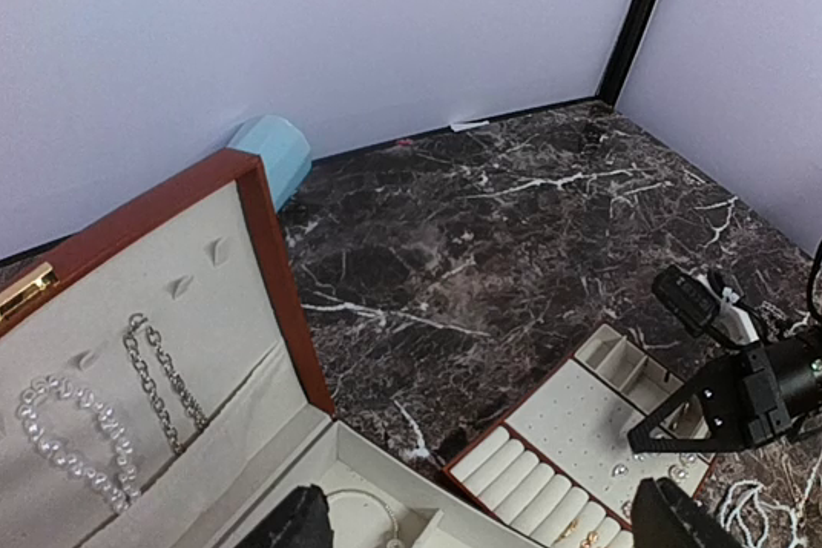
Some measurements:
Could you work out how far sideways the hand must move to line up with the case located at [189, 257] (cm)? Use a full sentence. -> The left/right gap between the gripper fingers and the case located at [189, 257] measures 12.5 centimetres left.
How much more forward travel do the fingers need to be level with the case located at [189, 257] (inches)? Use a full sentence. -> Ignoring sideways offset, the case located at [189, 257] is ahead of the fingertips along the approach axis by 4.7 inches.
